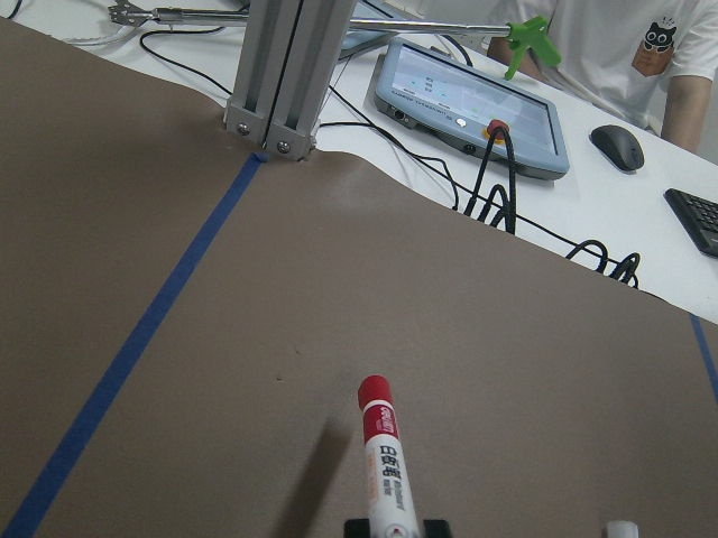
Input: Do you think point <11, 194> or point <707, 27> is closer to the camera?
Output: point <11, 194>
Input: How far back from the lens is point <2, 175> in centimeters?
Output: 30.5
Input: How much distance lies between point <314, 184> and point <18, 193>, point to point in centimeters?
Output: 19.2
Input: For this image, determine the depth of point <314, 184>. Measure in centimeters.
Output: 39.8
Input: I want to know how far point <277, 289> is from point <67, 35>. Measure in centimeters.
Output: 48.6
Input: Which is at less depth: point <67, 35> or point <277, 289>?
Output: point <277, 289>
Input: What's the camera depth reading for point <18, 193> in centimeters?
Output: 30.0
